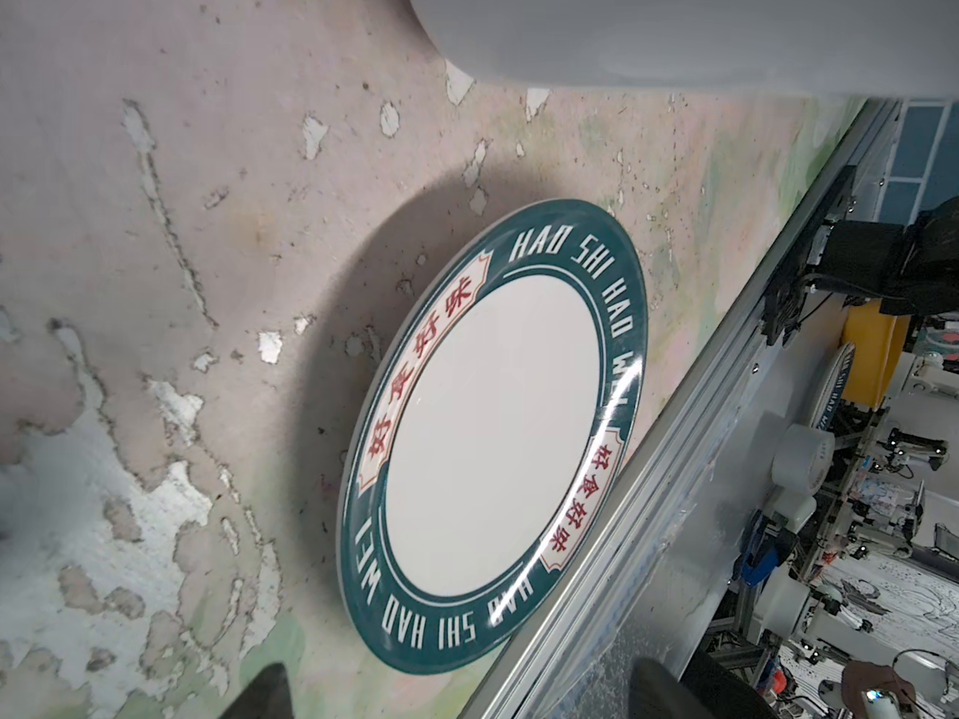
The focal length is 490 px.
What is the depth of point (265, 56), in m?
0.103
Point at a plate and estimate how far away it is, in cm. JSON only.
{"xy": [493, 429], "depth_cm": 20.1}
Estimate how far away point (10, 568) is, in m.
0.099
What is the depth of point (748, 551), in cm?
75.2
